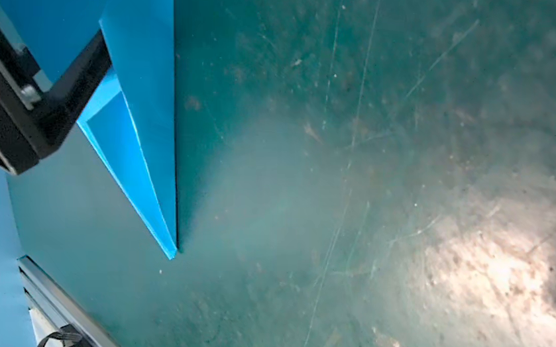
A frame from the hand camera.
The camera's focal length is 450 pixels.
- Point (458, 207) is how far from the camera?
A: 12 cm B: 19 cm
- A
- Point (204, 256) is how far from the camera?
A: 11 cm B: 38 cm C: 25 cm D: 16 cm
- C
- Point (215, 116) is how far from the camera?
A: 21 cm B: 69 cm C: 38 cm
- A
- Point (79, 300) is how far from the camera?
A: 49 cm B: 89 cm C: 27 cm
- A
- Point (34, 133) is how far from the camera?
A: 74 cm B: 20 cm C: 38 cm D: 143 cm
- B
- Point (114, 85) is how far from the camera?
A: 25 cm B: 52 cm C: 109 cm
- A
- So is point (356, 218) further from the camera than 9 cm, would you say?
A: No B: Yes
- B
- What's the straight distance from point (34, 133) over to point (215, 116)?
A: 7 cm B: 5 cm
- A
